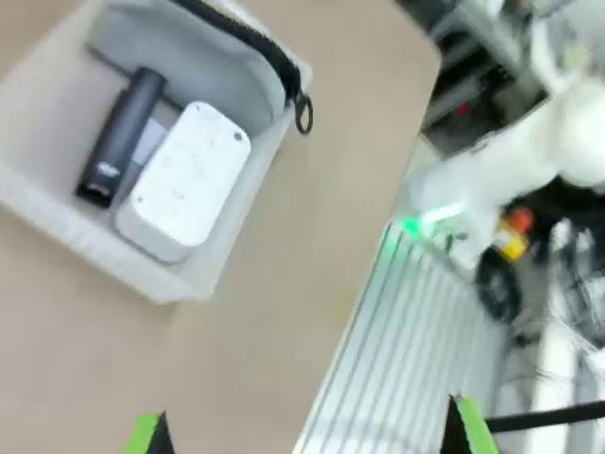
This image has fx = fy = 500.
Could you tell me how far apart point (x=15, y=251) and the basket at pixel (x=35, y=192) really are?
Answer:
7.6 cm
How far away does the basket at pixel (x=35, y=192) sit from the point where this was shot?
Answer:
30.0 cm
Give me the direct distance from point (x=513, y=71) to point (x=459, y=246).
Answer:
110.5 cm
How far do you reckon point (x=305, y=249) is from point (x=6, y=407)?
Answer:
33.2 cm
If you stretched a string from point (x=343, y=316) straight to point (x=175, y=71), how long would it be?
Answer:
30.6 cm
